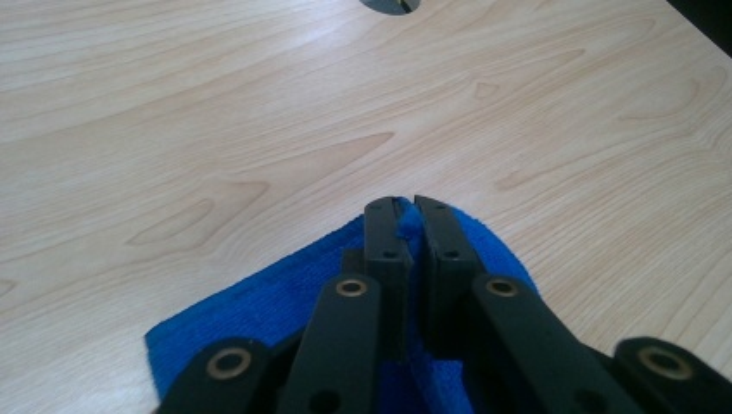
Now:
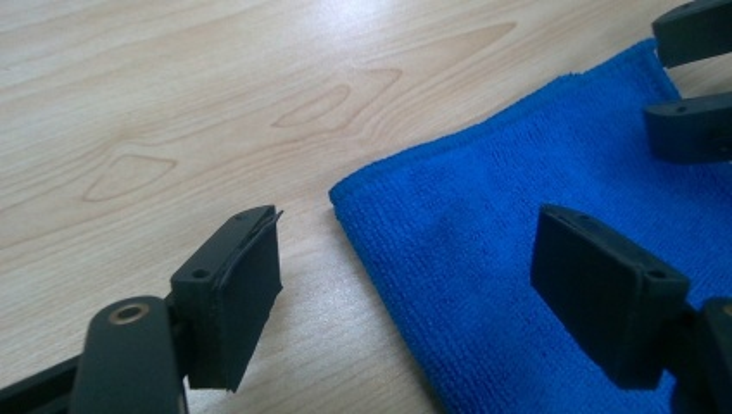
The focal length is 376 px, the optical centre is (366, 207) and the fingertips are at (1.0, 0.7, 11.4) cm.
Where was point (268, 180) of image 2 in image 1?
[111, 303]
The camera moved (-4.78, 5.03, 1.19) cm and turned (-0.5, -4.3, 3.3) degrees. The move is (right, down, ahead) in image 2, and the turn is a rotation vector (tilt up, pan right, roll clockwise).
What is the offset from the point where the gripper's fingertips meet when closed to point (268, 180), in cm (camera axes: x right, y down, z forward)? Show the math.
Same point in image 1: (111, 303)
Lens distortion: small
Corrected for the turn = (111, 303) rotated by (0.5, 4.3, -3.3) degrees = (156, 308)
Disparity in y = 308 − 180 = 128 px
Pixels from centre = 308 − 207 = 101 px
Depth = (focal length × move down − pixels from centre × move ahead) / disparity = (376 × 5.03 − 101 × 1.19) / 128 = (1891.28 − 120.19) / 128 = 1771.09 / 128 = 13.8 cm
Right of the camera = (x − centre x) × depth / focal length = (268 − 366) × 13.8 / 376 = -3.6 cm
Down from the camera = (y − centre y) × depth / focal length = (180 − 207) × 13.8 / 376 = -1.0 cm
From the fingertips = (right, down, depth) − fingertips = (-3.6, -1.0, 13.8) − (1.0, 0.7, 11.4) = (-4.6, -1.7, 2.4) cm
Between the fingers? no
